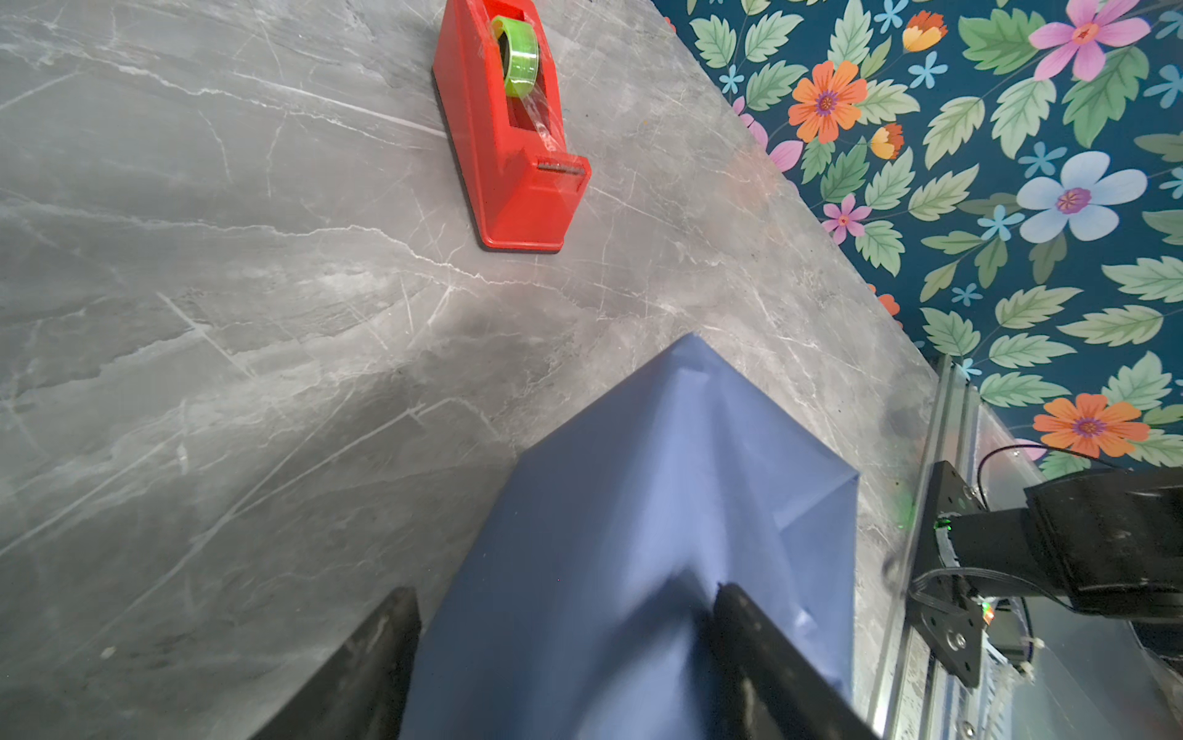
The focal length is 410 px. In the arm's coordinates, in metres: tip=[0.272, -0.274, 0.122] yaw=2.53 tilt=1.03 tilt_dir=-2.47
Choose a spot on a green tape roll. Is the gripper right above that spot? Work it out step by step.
Green tape roll: pixel (519, 54)
Where the gripper would land: (564, 612)
Offset right in the image ≈ -0.011 m
Offset up in the image ≈ 0.275 m
Image right, in the arm's axes = (cos(yaw), sin(yaw)) = (cos(2.53), sin(2.53)) = (-0.819, 0.574)
Image up, in the arm's axes = (-sin(yaw), cos(yaw)) = (-0.574, -0.819)
Move = offset right × image right + offset up × image up = -0.011 × (-0.819, 0.574) + 0.275 × (-0.574, -0.819) = (-0.149, -0.232) m
Goal = tip + move = (0.272, -0.274) + (-0.149, -0.232) = (0.123, -0.506) m
Distance to move = √((-0.149)² + (-0.232)²) = 0.276 m
Lined up (within 0.02 m)? 0.276 ≥ 0.02, so no
